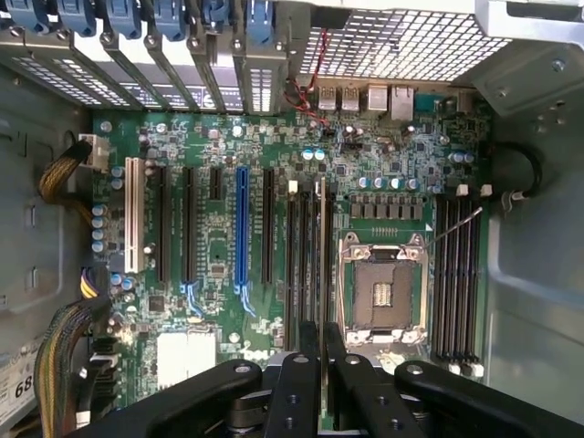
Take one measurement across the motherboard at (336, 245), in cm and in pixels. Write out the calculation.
Actual size ≈ 31.7 cm
Edge pixels: (94, 259), (484, 238)
Apparent size = √((484 - 94)² + (259 - 238)²) = 391 px
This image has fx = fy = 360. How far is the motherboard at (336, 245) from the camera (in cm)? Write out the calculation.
Depth = focal length · actual size / apparent size = 360 · 31.7 / 391 = 29.2 cm
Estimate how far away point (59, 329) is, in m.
0.199
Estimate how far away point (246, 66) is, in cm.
18.5
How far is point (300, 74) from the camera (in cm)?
24.8
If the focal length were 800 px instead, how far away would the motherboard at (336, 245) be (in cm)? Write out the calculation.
Depth = focal length · actual size / apparent size = 800 · 31.7 / 391 = 64.9 cm
